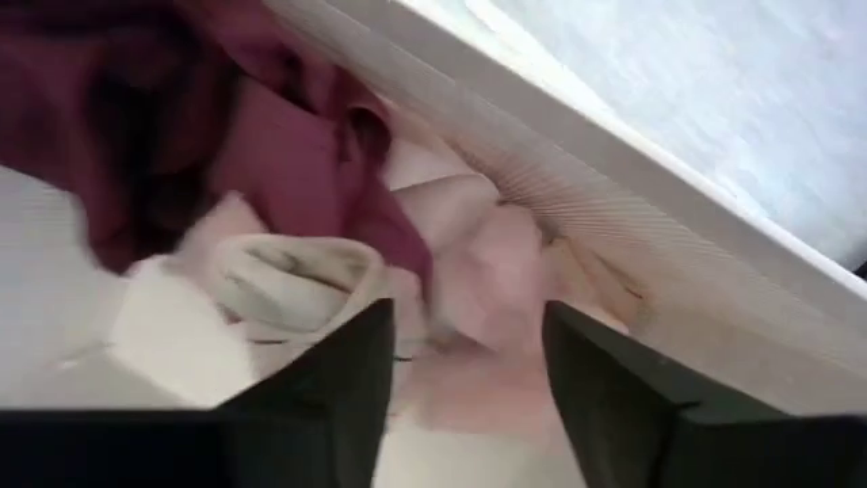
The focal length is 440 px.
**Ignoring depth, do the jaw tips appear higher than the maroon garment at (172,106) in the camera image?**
No.

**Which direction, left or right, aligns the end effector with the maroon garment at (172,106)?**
Left.

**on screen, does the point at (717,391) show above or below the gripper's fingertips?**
Below.

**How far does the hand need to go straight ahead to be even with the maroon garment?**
8.3cm.

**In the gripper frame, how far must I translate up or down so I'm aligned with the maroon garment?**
4.6cm up.

